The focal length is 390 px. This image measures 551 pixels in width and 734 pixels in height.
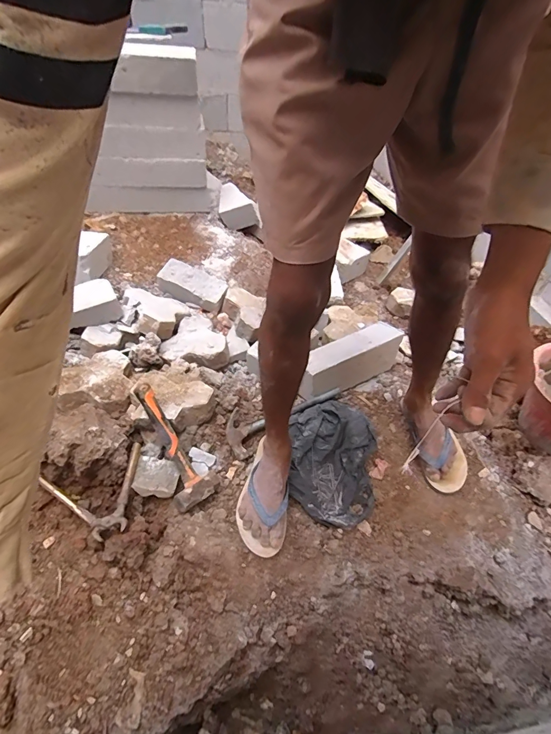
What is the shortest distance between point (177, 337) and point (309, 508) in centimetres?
61.2

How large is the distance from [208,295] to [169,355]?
10.17 inches

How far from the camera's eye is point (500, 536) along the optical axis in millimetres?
872

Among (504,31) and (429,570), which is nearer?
(504,31)

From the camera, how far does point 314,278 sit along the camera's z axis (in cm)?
53.8

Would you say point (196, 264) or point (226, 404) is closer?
point (226, 404)

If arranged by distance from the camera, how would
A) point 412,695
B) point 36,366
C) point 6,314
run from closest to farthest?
point 6,314 < point 36,366 < point 412,695

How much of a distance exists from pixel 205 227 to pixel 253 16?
1.084 meters

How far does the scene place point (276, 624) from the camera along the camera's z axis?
0.762 m

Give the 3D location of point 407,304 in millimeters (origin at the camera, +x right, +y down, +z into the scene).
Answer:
(452, -215, 1338)

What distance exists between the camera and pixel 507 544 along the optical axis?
2.869 ft

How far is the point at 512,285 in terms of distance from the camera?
1.105ft

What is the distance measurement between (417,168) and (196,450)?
0.703 meters

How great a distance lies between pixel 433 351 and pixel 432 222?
1.050ft

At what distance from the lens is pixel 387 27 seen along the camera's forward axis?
408mm

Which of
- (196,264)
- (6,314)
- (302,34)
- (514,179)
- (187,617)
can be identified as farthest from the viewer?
(196,264)

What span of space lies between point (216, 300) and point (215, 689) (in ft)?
3.168

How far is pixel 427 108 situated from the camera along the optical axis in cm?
47.0

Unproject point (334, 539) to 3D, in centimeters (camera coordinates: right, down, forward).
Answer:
(12.8, 37.6, 84.7)

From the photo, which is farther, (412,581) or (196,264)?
(196,264)

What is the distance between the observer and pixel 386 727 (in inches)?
29.55

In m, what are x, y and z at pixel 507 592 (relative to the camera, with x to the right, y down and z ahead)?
(0.503, 0.488, 0.842)

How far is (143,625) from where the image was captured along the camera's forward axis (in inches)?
27.58
